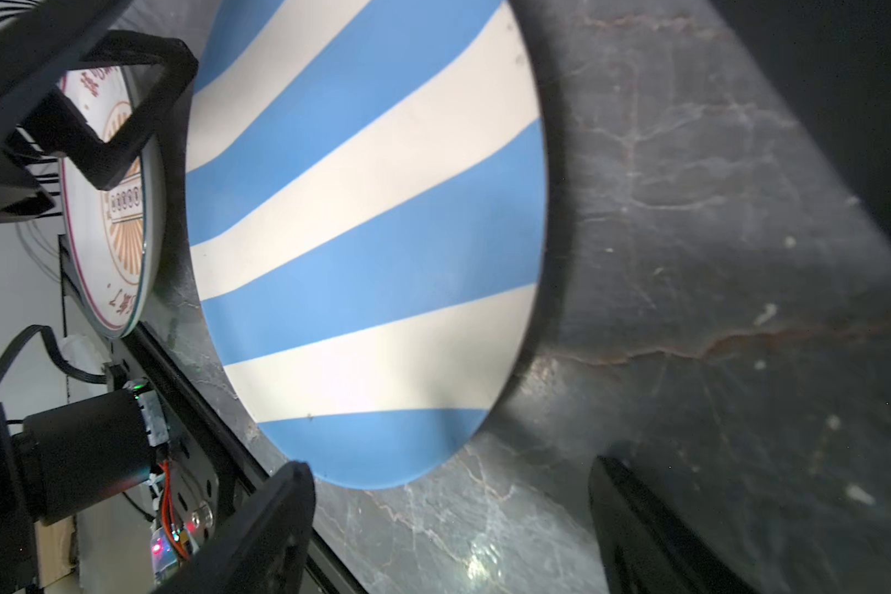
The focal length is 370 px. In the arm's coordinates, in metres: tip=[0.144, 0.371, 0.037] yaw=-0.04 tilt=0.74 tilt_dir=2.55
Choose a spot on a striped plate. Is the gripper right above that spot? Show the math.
Striped plate: at (369, 168)
Going straight down, the gripper lands at: (496, 433)
Error right in the picture: about -0.045 m
Error up in the picture: about 0.078 m
Picture right, in the arm's axes = (cos(yaw), sin(yaw)) = (cos(-0.04), sin(-0.04)) = (0.999, -0.040)
Picture up, in the arm's axes = (-sin(yaw), cos(yaw)) = (0.040, 0.999)
Move = error right * picture right + error up * picture up = -0.045 * (0.999, -0.040) + 0.078 * (0.040, 0.999) = (-0.042, 0.080) m
New position = tip + move = (0.144, 0.371) + (-0.042, 0.080) = (0.102, 0.451) m
Length of the move = sqrt((-0.042)^2 + 0.080^2) = 0.090 m
Lined up (within 0.02 m)? 0.090 >= 0.02, so no
